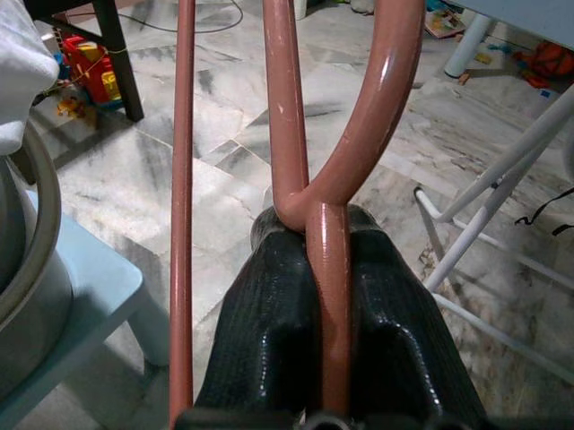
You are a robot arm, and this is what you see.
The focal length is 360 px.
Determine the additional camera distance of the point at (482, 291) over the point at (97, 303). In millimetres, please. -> 405
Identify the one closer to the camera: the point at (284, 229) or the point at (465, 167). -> point at (284, 229)
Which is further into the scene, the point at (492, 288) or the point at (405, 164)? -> point at (405, 164)
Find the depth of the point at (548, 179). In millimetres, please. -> 1186
